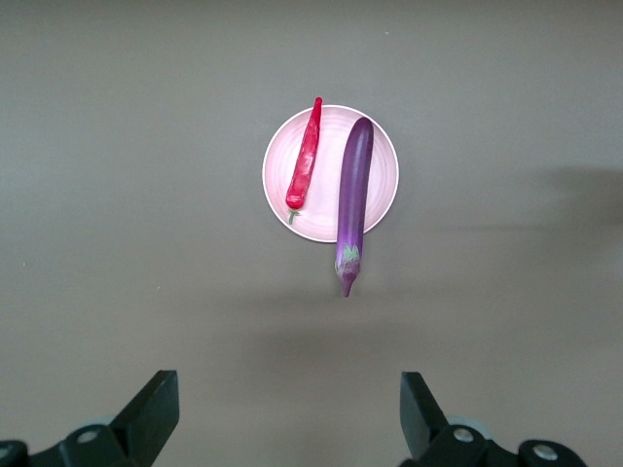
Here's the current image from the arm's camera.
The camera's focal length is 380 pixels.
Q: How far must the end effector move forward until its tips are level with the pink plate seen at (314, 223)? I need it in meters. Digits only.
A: 0.413
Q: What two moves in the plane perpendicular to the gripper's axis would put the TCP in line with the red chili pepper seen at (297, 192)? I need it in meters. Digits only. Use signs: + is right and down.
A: (-0.015, -0.094)
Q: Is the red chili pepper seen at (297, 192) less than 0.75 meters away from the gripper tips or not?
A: Yep.
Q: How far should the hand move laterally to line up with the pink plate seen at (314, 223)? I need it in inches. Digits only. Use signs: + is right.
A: +0.4
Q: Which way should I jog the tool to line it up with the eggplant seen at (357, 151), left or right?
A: right
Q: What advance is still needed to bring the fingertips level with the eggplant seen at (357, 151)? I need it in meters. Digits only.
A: 0.363
